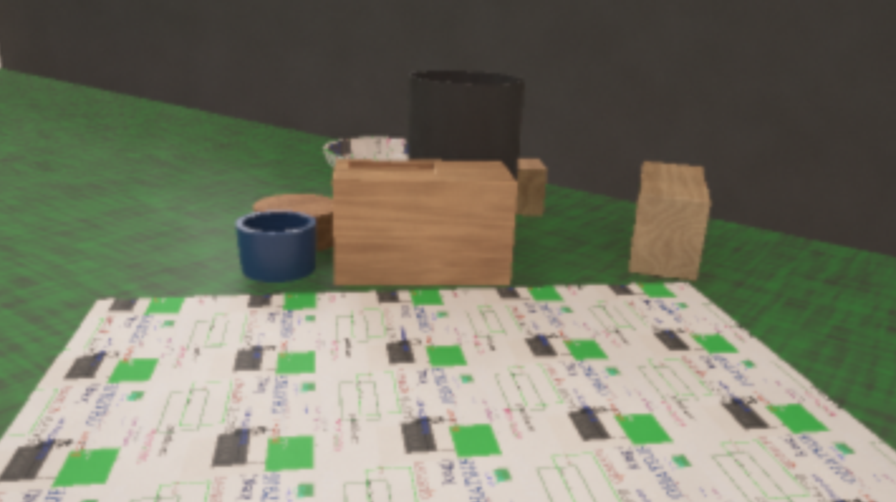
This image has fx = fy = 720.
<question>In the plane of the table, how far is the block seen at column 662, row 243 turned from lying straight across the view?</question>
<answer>approx. 74 deg</answer>
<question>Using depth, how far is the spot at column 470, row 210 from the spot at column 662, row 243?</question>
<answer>approx. 110 mm</answer>
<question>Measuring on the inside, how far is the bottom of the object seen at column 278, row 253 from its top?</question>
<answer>approx. 23 mm</answer>
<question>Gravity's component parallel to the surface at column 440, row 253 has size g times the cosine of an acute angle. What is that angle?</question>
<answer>approx. 0 deg</answer>
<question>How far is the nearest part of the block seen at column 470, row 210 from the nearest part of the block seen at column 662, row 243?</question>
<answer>approx. 70 mm</answer>
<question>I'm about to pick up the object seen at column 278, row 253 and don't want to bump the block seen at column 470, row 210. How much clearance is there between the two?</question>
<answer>approx. 10 mm</answer>
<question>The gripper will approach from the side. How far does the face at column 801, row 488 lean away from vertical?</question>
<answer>approx. 90 deg</answer>
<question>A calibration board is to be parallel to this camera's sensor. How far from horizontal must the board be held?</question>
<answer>approx. 70 deg</answer>
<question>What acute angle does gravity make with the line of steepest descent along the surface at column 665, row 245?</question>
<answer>approx. 0 deg</answer>
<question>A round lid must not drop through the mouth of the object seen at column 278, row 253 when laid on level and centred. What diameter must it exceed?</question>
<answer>approx. 34 mm</answer>
